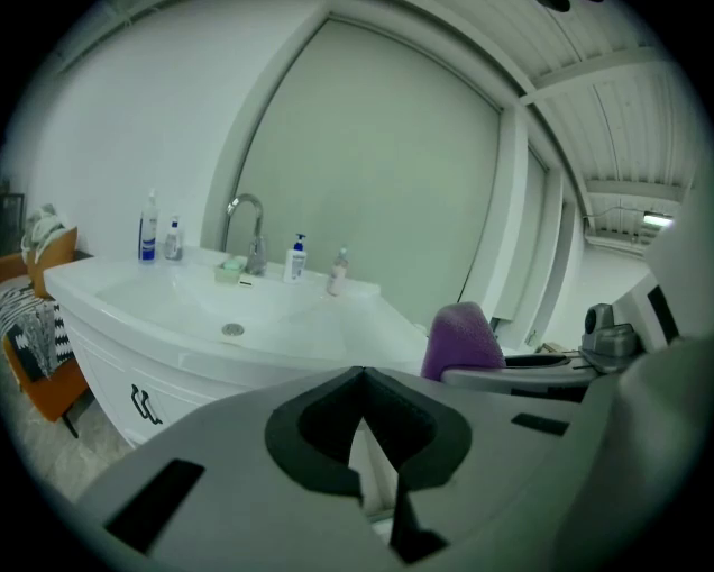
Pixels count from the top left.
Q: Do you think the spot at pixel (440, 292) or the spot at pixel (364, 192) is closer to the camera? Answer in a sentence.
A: Of the two, the spot at pixel (440, 292) and the spot at pixel (364, 192), the one nearest the camera is the spot at pixel (364, 192).
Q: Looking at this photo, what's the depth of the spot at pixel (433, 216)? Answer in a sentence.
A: The camera sees the spot at pixel (433, 216) at a depth of 90.7 centimeters.
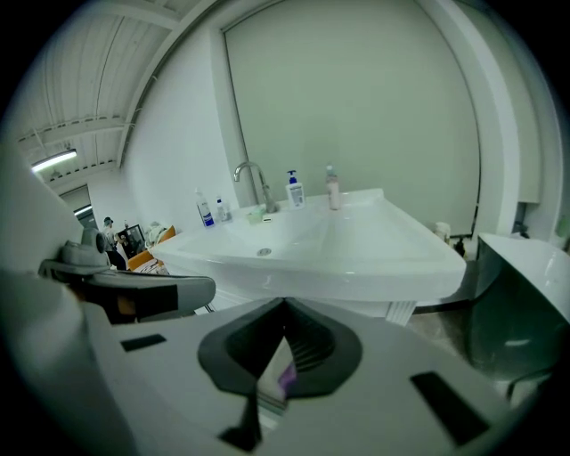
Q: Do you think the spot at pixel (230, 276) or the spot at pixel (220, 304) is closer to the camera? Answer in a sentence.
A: Of the two, the spot at pixel (230, 276) and the spot at pixel (220, 304), the one nearest the camera is the spot at pixel (230, 276).
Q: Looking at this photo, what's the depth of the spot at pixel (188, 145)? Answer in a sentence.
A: The camera sees the spot at pixel (188, 145) at a depth of 75.5 centimeters.
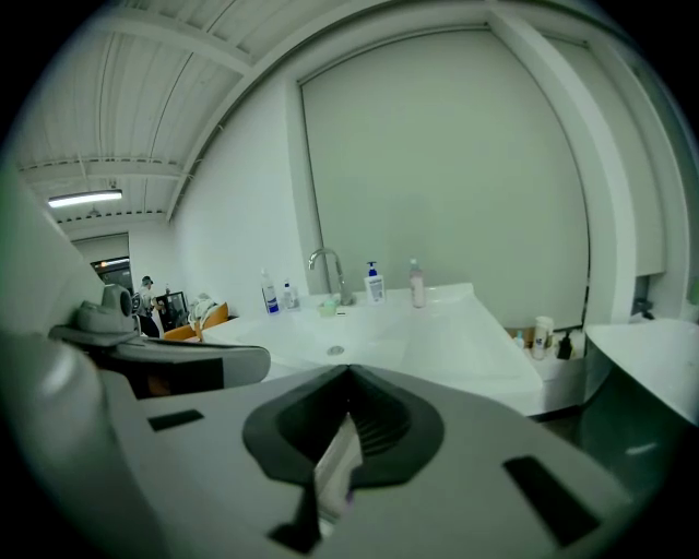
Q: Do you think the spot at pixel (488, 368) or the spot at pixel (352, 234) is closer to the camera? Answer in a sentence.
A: Of the two, the spot at pixel (488, 368) and the spot at pixel (352, 234), the one nearest the camera is the spot at pixel (488, 368).
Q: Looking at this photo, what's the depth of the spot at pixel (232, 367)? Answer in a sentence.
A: The camera sees the spot at pixel (232, 367) at a depth of 8.2 centimeters.
